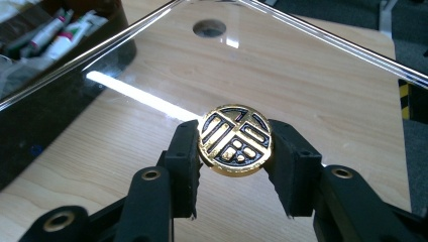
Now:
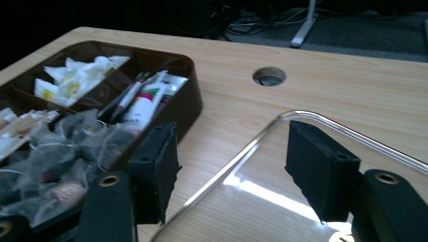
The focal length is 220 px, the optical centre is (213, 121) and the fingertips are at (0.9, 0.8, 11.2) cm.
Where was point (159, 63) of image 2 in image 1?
[90, 2]
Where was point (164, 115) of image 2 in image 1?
[76, 52]
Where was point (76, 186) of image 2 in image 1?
out of view
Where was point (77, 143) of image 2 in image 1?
out of view
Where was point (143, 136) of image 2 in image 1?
[51, 72]
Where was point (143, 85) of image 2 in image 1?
[66, 24]
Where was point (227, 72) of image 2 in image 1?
[168, 21]
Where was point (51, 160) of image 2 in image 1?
out of view
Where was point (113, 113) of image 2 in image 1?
[23, 49]
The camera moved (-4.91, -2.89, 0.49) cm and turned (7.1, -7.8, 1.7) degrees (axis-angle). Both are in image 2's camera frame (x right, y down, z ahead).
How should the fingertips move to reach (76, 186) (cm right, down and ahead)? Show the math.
Match in image 1: out of view, so can't triangulate
Depth ~ 18.6 cm
Right of the camera = (x - centre x) * depth / focal length = (76 - 213) * 18.6 / 220 = -11.6 cm
Down from the camera = (y - centre y) * depth / focal length = (186 - 121) * 18.6 / 220 = 5.5 cm
From the fingertips = (right, down, depth) - fingertips = (-11.6, 5.5, 18.6) - (0.9, 0.8, 11.2) = (-12.5, 4.7, 7.4) cm
Would closing now pinch that exact spot? no
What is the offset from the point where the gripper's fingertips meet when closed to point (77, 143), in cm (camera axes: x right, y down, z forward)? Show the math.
Match in image 1: out of view, so can't triangulate
Depth ~ 21.9 cm
Right of the camera ~ -13.7 cm
Down from the camera ~ 2.2 cm
From the fingertips = (right, down, depth) - fingertips = (-13.7, 2.2, 21.9) - (0.9, 0.8, 11.2) = (-14.6, 1.4, 10.7) cm
Would closing now pinch that exact spot? no
